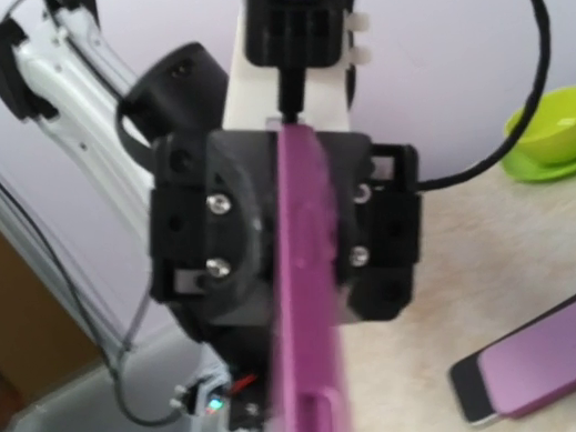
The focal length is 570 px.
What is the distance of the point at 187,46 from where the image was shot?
0.28 meters

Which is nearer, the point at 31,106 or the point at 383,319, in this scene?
the point at 383,319

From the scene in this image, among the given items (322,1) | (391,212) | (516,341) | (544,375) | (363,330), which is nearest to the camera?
(322,1)

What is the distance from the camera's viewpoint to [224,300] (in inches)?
6.76

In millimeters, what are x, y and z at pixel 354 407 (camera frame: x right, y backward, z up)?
(57, -468, -163)

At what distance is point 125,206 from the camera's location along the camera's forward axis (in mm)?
478

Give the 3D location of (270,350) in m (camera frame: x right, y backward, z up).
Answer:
(-0.018, -0.580, -0.140)

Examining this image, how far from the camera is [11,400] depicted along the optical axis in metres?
0.88

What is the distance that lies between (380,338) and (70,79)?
1.169 feet

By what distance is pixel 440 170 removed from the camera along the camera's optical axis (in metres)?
0.78

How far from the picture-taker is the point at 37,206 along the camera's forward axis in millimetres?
758

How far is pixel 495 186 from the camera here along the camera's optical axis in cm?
64.1

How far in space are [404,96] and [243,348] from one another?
1.289 feet

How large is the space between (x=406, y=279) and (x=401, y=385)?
0.28 meters

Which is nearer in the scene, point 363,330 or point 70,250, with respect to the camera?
point 363,330

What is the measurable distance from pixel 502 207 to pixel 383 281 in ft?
1.44

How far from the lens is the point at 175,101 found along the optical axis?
0.28 m

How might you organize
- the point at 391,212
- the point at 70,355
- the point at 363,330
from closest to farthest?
the point at 391,212 < the point at 363,330 < the point at 70,355

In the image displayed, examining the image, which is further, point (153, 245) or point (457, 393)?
point (457, 393)

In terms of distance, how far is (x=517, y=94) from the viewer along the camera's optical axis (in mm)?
743

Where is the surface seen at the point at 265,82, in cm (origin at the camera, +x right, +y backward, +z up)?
(-0.9, -21.4, 5.1)

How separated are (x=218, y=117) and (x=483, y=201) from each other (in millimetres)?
433
